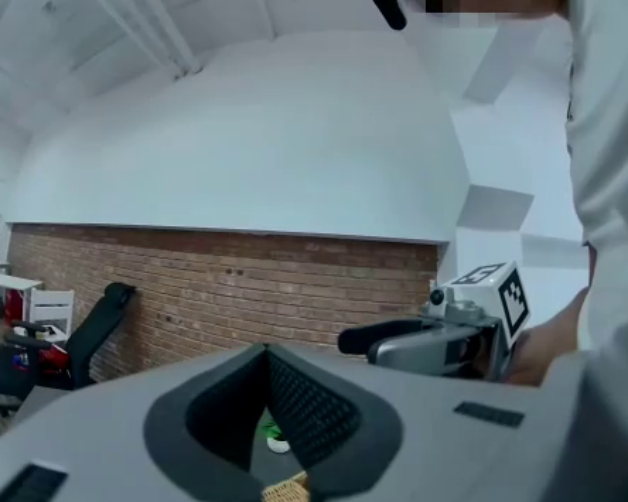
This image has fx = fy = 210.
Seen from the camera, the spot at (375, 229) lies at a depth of 1035mm.
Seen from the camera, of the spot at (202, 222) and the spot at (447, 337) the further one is the spot at (202, 222).
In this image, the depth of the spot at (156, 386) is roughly 56mm.
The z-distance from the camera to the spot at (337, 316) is 1118mm.
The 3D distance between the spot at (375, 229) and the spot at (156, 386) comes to 1049mm.
